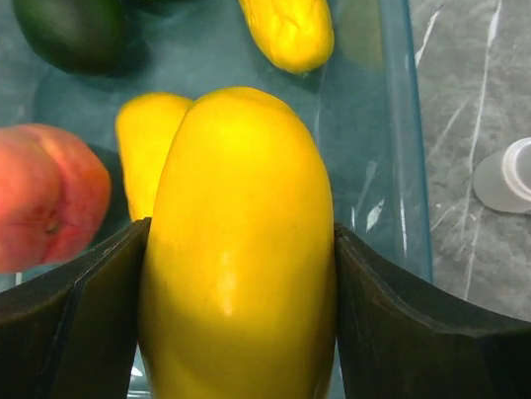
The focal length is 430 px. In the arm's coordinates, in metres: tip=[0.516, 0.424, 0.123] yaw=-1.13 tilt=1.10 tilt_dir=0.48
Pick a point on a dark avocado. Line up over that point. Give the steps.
Dark avocado: at (66, 6)
Going straight down, the gripper lands at: (238, 230)
Error right in the image ~ -0.102 m
Error up in the image ~ 0.129 m
Image right, in the arm's axes = (cos(yaw), sin(yaw)) = (cos(-1.13), sin(-1.13)) = (0.427, -0.904)
Image up, in the arm's axes = (-sin(yaw), cos(yaw)) = (0.904, 0.427)
Move = error right * image right + error up * image up = -0.102 * (0.427, -0.904) + 0.129 * (0.904, 0.427) = (0.073, 0.147) m
Target = tip + move = (0.516, 0.424) + (0.073, 0.147) = (0.589, 0.571) m
Distance to move = sqrt(0.073**2 + 0.147**2) = 0.164 m
Lined up already (within 0.02 m)? 0.164 >= 0.02, so no
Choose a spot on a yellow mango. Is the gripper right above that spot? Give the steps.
Yellow mango: at (244, 169)
Going straight down, the gripper lands at: (238, 230)
Error right in the image ~ 0.006 m
Error up in the image ~ 0.013 m
Image right, in the arm's axes = (cos(yaw), sin(yaw)) = (cos(-1.13), sin(-1.13)) = (0.427, -0.904)
Image up, in the arm's axes = (-sin(yaw), cos(yaw)) = (0.904, 0.427)
Move = error right * image right + error up * image up = 0.006 * (0.427, -0.904) + 0.013 * (0.904, 0.427) = (0.014, 0.000) m
Target = tip + move = (0.516, 0.424) + (0.014, 0.000) = (0.530, 0.424) m
Distance to move = sqrt(0.014**2 + 0.000**2) = 0.014 m
Lined up (within 0.02 m)? 0.014 < 0.02, so yes
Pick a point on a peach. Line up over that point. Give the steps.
Peach: at (17, 194)
Going straight down, the gripper lands at: (238, 230)
Error right in the image ~ -0.103 m
Error up in the image ~ 0.020 m
Image right, in the arm's axes = (cos(yaw), sin(yaw)) = (cos(-1.13), sin(-1.13)) = (0.427, -0.904)
Image up, in the arm's axes = (-sin(yaw), cos(yaw)) = (0.904, 0.427)
Move = error right * image right + error up * image up = -0.103 * (0.427, -0.904) + 0.020 * (0.904, 0.427) = (-0.026, 0.102) m
Target = tip + move = (0.516, 0.424) + (-0.026, 0.102) = (0.490, 0.526) m
Distance to move = sqrt((-0.026)**2 + 0.102**2) = 0.105 m
Lined up already (within 0.02 m)? 0.105 >= 0.02, so no
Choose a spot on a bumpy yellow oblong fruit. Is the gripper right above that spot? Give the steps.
Bumpy yellow oblong fruit: at (281, 1)
Going straight down, the gripper lands at: (238, 230)
Error right in the image ~ 0.017 m
Error up in the image ~ 0.131 m
Image right, in the arm's axes = (cos(yaw), sin(yaw)) = (cos(-1.13), sin(-1.13)) = (0.427, -0.904)
Image up, in the arm's axes = (-sin(yaw), cos(yaw)) = (0.904, 0.427)
Move = error right * image right + error up * image up = 0.017 * (0.427, -0.904) + 0.131 * (0.904, 0.427) = (0.126, 0.041) m
Target = tip + move = (0.516, 0.424) + (0.126, 0.041) = (0.642, 0.465) m
Distance to move = sqrt(0.126**2 + 0.041**2) = 0.133 m
Lined up (within 0.02 m)? 0.133 >= 0.02, so no
